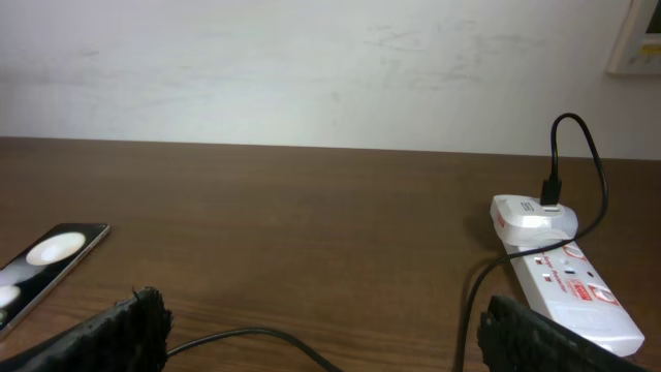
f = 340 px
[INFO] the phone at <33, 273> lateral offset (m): 0.31 left
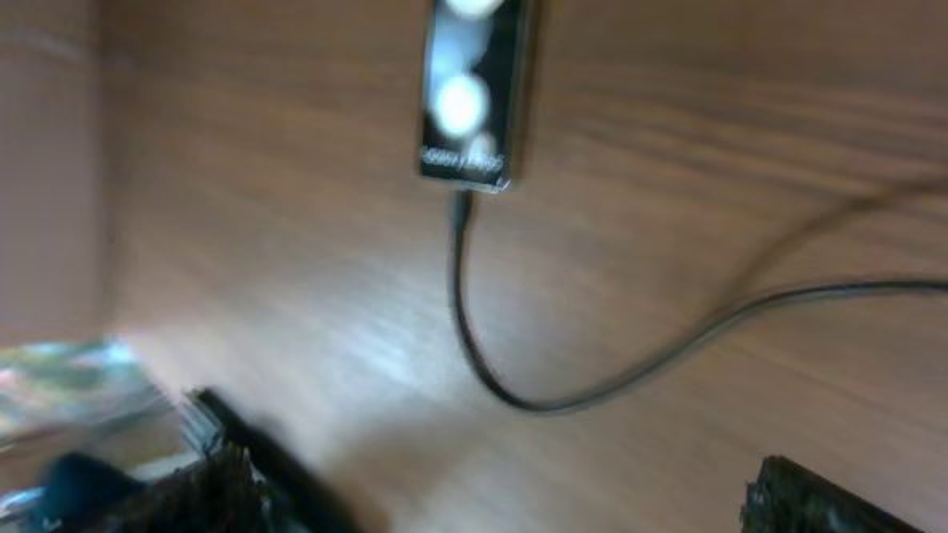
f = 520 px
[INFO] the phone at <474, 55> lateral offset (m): 0.02 left
